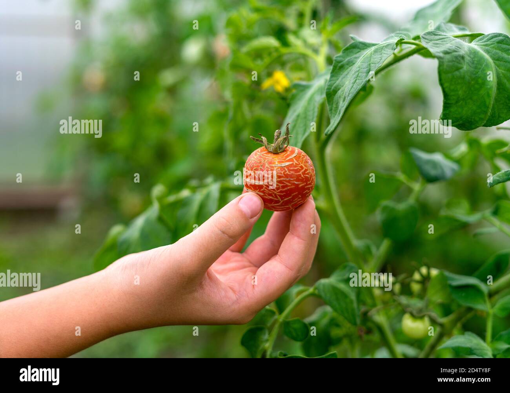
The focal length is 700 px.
**Question:** How far does the camera sit from the cracked red tomato at 280,173?
**Answer:** 0.418 m, roughly.

**Question:** Estimate the distance from the camera to the surface at 279,187.
**Answer:** I'd say 0.416 m.

**Question:** Can you tell how far the surface at 392,227 is from the camera?
**Answer:** Maybe 0.489 m.

**Question:** depth of the green leaf at 355,73
**Answer:** The green leaf at 355,73 sits about 0.370 m away.

**Question:** Estimate the distance that separates the green leaf at 355,73 and the cracked red tomato at 280,173.
**Answer:** Looks like 0.079 m.

**Question:** i need the depth for the surface at 255,207
**Answer:** 0.404 m.

**Question:** I need to know if the surface at 298,177 is closer than 0.25 m to the camera. Yes or no?
**Answer:** no

